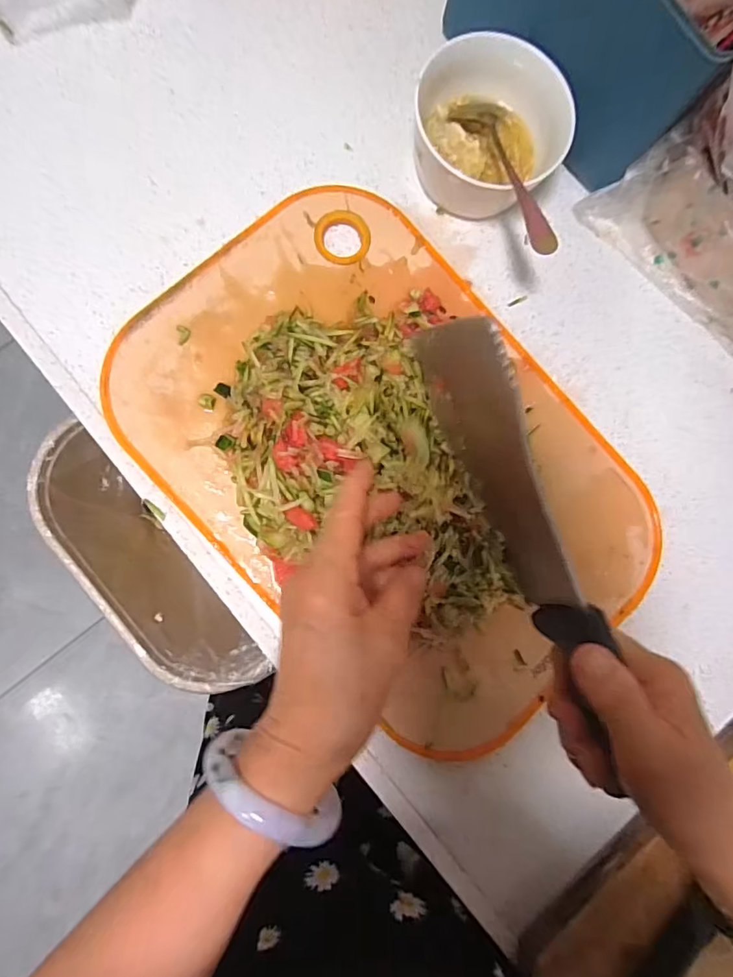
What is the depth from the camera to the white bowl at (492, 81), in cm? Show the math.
Opposite edges: (489, 31), (489, 219)
Real size across the view ~ 14.0 cm
Apparent size = 219 - 31 = 188 px
Focal length ~ 510 px
Depth = focal length * real size / apparent size = 510 * 14.0 / 188 = 38.0 cm
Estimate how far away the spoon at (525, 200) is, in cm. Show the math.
Opposite edges: (464, 105), (557, 249)
Real size across the view ~ 12.0 cm
Apparent size = sqrt((557 - 464)**2 + (249 - 105)**2) = 171 px
Depth = focal length * real size / apparent size = 510 * 12.0 / 171 = 35.8 cm
